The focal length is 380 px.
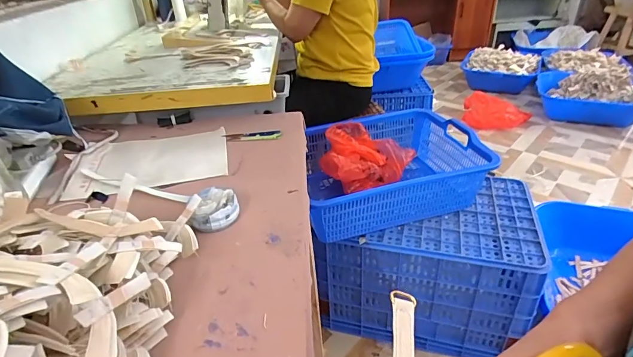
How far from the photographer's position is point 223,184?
2.091 ft

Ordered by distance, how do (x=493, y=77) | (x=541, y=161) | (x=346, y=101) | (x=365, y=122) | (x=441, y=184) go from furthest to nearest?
(x=493, y=77), (x=541, y=161), (x=346, y=101), (x=365, y=122), (x=441, y=184)

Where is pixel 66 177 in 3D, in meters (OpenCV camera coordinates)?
(-0.425, -0.002, 0.648)

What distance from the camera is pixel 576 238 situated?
4.352 ft

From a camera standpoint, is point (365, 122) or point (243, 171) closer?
point (243, 171)

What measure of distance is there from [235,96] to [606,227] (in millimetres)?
1332

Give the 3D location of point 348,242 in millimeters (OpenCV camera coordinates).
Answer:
(82, 163, 977)

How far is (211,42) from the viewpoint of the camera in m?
1.089

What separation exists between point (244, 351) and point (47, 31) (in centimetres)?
106.1

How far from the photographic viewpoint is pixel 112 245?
0.378 metres

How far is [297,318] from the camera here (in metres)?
0.403

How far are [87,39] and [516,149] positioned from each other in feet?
6.493

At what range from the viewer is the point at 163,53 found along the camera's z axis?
1043 mm

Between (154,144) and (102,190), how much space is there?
169 mm

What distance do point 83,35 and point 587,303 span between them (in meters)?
1.338

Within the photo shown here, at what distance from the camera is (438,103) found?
8.637 feet

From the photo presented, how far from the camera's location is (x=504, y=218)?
101.9cm

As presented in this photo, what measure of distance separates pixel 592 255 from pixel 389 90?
40.80 inches

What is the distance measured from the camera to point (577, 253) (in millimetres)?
1308

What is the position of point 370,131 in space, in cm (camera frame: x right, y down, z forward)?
(17.3, -15.0, 121.9)

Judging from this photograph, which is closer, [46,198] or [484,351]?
[46,198]

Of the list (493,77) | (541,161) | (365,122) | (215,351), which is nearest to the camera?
(215,351)
